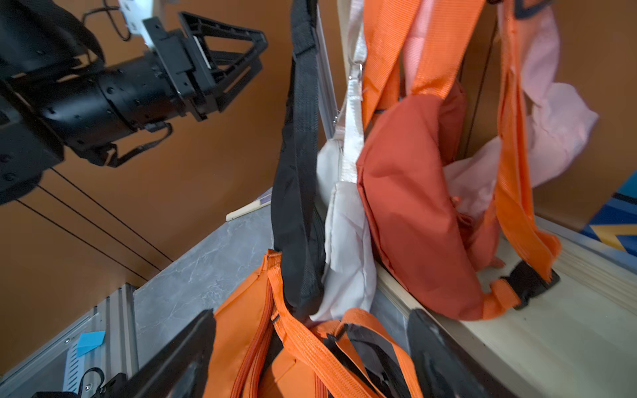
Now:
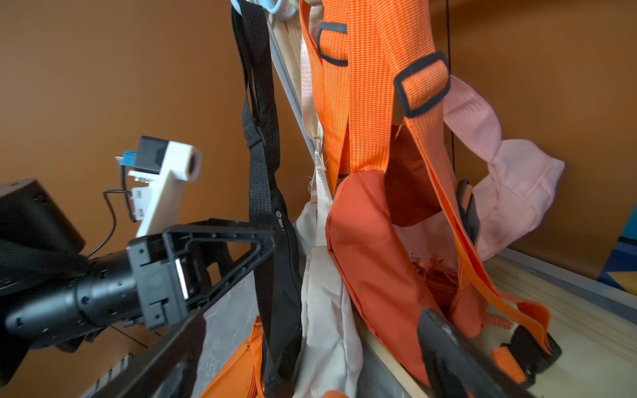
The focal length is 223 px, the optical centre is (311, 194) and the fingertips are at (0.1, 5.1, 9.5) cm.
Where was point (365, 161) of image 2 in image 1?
[429, 82]
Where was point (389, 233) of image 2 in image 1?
[437, 164]
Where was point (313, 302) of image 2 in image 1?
[338, 232]
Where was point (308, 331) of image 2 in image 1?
[333, 258]
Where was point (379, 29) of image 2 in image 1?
out of view
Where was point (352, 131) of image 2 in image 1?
[426, 43]
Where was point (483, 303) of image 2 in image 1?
[498, 239]
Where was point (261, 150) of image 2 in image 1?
[312, 59]
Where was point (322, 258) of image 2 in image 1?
[348, 192]
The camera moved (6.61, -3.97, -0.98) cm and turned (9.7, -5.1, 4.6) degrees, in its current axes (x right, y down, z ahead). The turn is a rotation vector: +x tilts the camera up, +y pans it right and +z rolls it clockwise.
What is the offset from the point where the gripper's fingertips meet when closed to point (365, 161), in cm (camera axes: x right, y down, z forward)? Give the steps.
In image 1: (429, 82)
Lens distortion: small
With the camera's turn undone = (429, 82) rotated by (-9.7, 5.1, -4.6) degrees = (438, 112)
Disparity in x = 438 - 365 = 73 px
Pixels from centre = 438 - 311 = 127 px
Depth = (focal length × move right - pixels from centre × move ahead) / disparity = (223 × 6.61 - 127 × (-0.98)) / 73 = (1474.03 - (-124.46)) / 73 = 1598.49 / 73 = 21.9 cm
Right of the camera ≈ 5.3 cm
Down from the camera ≈ -3.0 cm
Offset = (right, down, depth) - fingertips = (5.3, -3.0, 21.9) - (0.1, 5.1, 9.5) = (5.2, -8.1, 12.4) cm
Would closing now pinch that exact spot? no
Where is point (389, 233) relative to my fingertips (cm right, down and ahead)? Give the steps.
In image 1: (437, 164)
Lens distortion: small
With the camera's turn undone = (437, 164) rotated by (-9.7, 5.1, -4.6) degrees = (461, 190)
Disparity in x = 461 - 389 = 72 px
Pixels from centre = 461 - 311 = 150 px
Depth = (focal length × move right - pixels from centre × move ahead) / disparity = (223 × 6.61 - 150 × (-0.98)) / 72 = (1474.03 - (-147)) / 72 = 1621.03 / 72 = 22.5 cm
Right of the camera ≈ 7.9 cm
Down from the camera ≈ 3.7 cm
Offset = (right, down, depth) - fingertips = (7.9, 3.7, 22.5) - (0.1, 5.1, 9.5) = (7.8, -1.4, 13.0) cm
Would closing now pinch that exact spot? no
